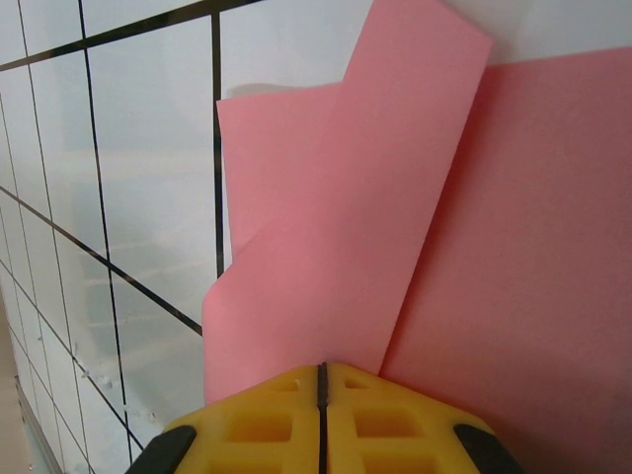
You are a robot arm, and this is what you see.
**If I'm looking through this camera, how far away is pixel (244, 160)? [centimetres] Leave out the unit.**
10.2

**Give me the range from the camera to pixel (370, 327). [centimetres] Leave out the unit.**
8.2

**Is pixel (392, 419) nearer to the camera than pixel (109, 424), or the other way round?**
pixel (392, 419)

